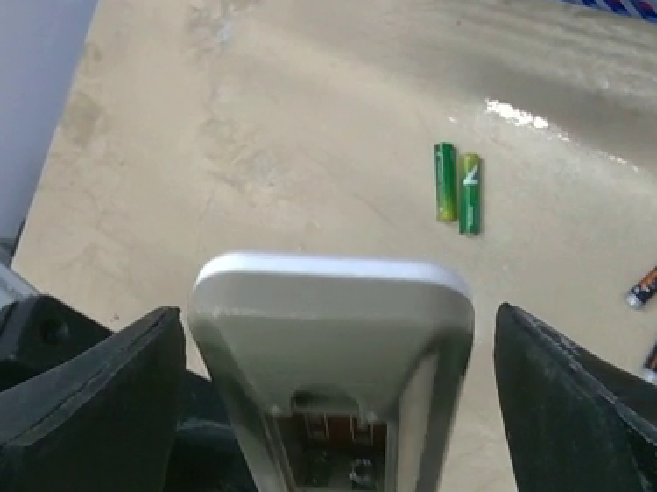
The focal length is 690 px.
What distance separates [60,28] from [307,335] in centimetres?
56.4

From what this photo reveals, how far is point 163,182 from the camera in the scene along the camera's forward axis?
51.4 cm

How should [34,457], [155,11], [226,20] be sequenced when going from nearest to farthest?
[34,457]
[226,20]
[155,11]

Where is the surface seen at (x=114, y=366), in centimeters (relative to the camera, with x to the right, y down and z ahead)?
(-3.3, 1.9, 10.8)

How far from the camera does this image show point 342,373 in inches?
4.65

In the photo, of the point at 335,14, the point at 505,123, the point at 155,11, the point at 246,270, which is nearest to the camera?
the point at 246,270

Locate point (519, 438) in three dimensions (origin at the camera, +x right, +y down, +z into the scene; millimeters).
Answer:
(36, 36, 128)

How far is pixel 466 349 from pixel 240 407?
4.7 centimetres

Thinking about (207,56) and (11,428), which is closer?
(11,428)

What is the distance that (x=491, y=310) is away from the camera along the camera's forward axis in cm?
36.6

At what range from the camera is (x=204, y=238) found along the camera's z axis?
48.6cm

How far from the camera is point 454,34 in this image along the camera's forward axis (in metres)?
0.389

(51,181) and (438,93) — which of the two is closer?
(438,93)

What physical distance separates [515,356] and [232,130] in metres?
0.376

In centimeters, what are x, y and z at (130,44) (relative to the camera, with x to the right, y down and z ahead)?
(-15.7, -16.0, 54.6)

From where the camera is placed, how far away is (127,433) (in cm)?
11.4

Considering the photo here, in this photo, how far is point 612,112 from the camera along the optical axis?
33.7 cm

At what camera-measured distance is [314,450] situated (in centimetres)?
14.8

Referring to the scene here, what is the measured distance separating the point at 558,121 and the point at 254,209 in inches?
8.05

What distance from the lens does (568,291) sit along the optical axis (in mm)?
344

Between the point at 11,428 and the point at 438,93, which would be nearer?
the point at 11,428

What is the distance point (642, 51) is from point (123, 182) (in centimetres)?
37.8

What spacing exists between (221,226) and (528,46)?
0.233m
